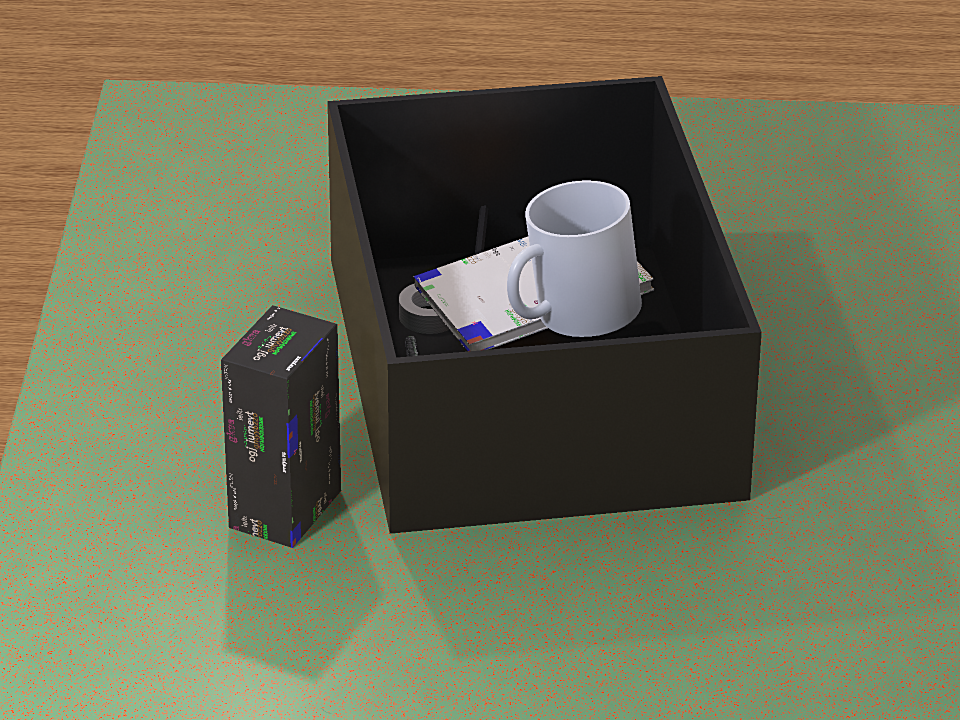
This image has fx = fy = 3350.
Prompt: point column 243, row 98 or the box at column 282, row 425 nearer to camera
Response: Pretty sure it's the box at column 282, row 425.

Prompt: So how far is the mug at column 579, row 260 from the box at column 282, row 425?
Response: I get 0.29 m.

Prompt: camera to point column 554, row 149 distance pls
Response: Somewhere near 3.00 m.

Prompt: Depth estimate for the mug at column 579, row 260, please.
Response: Close to 2.72 m.

Prompt: Estimate the camera's range to point column 446, row 382.
Response: The camera is 2.64 m from point column 446, row 382.

